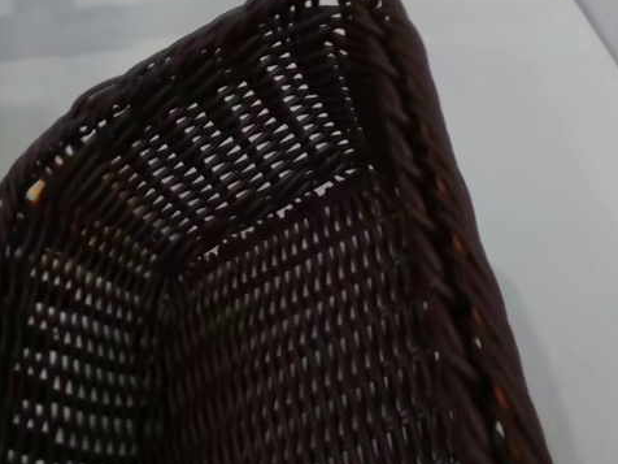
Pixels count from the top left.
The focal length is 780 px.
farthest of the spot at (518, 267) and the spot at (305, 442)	The spot at (518, 267)
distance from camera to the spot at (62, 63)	55cm
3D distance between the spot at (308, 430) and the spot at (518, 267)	15cm
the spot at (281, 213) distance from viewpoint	42cm
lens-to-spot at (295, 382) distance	36cm
